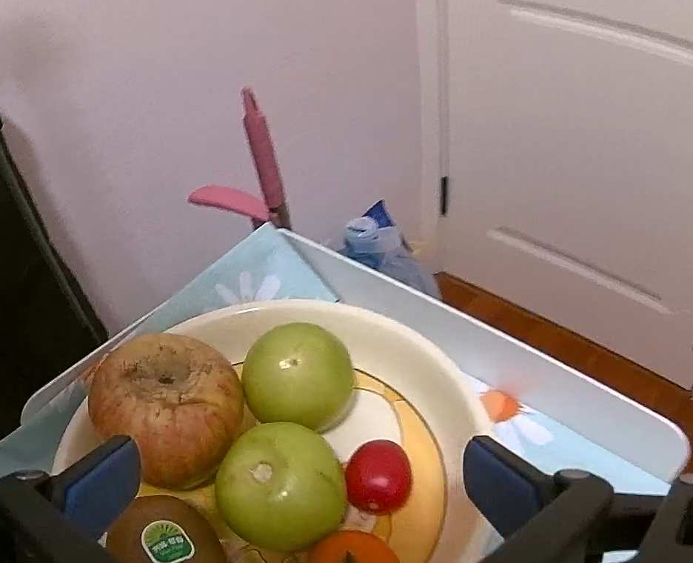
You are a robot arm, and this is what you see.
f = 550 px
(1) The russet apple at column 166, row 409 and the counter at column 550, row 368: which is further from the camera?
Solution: The counter.
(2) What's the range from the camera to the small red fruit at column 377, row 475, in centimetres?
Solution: 22.1 cm.
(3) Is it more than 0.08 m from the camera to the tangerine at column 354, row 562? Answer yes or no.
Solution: Yes.
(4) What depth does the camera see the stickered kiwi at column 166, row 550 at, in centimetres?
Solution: 18.0 cm.
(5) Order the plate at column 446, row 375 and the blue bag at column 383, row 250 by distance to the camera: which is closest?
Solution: The plate.
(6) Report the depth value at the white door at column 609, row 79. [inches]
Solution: 36.5 in.
